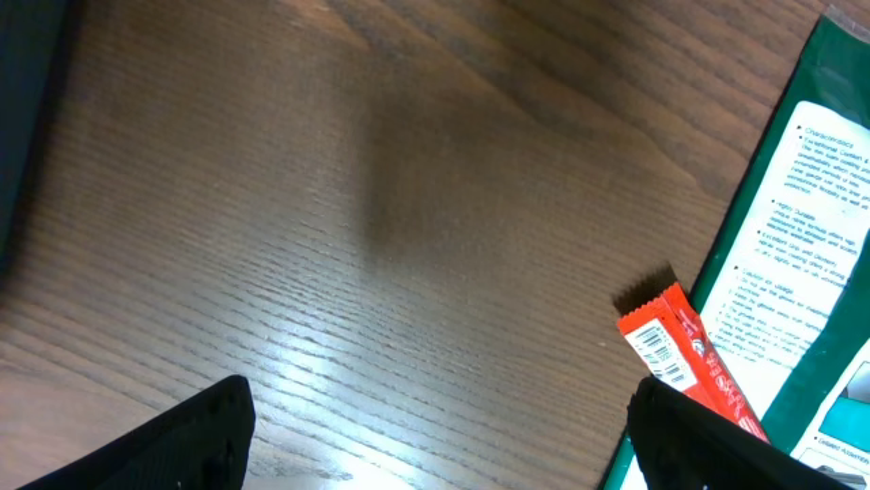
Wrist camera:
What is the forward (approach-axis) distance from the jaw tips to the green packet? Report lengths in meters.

0.096m

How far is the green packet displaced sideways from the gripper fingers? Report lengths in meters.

0.153m to the right

